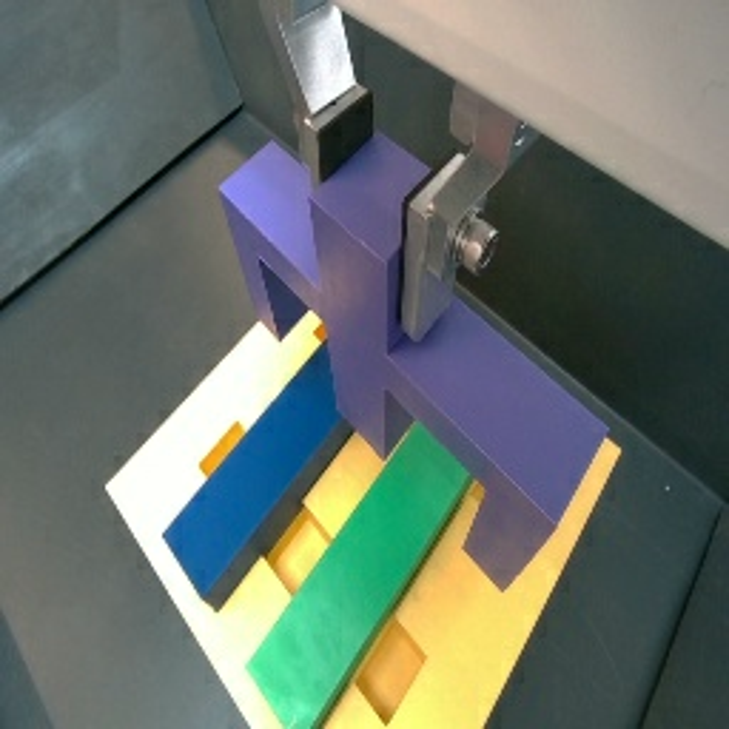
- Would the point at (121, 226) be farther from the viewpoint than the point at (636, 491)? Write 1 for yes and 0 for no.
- 1
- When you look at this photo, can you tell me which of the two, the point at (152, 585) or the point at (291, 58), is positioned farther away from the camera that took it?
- the point at (152, 585)
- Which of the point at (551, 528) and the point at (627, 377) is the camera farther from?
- the point at (627, 377)
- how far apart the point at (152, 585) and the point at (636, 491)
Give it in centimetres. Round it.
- 35 cm
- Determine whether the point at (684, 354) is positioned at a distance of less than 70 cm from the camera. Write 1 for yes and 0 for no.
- 1
